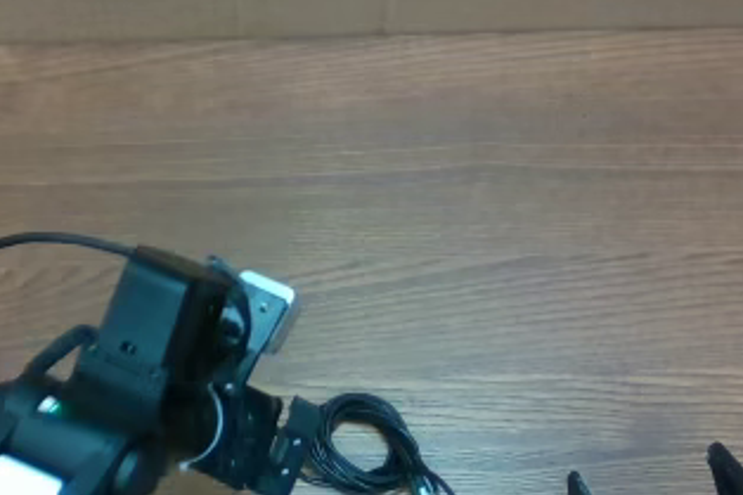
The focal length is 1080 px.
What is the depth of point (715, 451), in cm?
74.2
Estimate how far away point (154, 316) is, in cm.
55.5
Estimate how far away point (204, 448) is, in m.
0.653
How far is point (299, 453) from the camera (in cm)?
68.3
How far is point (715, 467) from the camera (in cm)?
74.8
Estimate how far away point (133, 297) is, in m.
0.557
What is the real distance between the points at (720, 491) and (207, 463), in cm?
35.9
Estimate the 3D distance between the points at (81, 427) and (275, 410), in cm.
17.6
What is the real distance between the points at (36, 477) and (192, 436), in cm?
14.5
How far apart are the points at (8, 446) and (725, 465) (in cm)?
48.5
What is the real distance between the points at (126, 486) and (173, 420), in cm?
9.1
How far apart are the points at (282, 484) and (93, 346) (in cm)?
17.7
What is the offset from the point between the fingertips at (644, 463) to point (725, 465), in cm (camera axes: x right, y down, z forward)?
5.0, 0.1, -1.4
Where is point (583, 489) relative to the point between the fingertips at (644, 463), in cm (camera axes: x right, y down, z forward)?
-4.8, 1.7, -1.9
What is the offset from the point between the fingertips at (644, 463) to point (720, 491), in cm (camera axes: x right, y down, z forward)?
5.4, 2.0, 0.3
